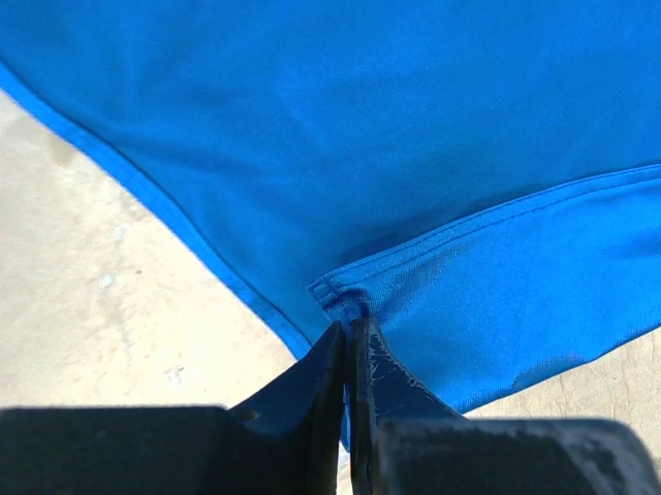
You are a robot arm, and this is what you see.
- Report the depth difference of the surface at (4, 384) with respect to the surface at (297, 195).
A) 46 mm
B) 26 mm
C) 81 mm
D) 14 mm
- A)
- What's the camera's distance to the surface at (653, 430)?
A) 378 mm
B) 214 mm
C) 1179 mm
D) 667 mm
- B)
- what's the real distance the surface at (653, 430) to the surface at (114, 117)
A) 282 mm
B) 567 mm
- A)
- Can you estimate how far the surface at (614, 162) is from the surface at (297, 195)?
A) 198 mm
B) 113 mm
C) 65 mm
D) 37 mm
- B)
